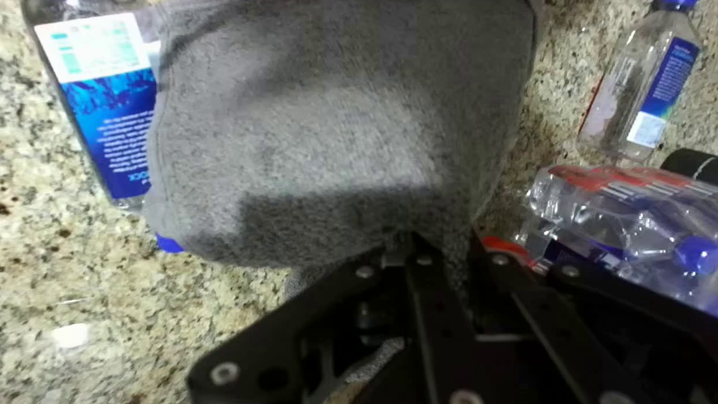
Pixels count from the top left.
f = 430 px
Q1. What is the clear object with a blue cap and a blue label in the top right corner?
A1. A plastic bottle

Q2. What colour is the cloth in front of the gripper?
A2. Grey

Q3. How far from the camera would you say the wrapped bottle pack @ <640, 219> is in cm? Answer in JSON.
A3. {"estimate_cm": 37.5}

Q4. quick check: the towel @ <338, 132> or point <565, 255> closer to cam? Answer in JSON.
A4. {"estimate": "towel @ <338, 132>"}

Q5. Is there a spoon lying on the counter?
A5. No

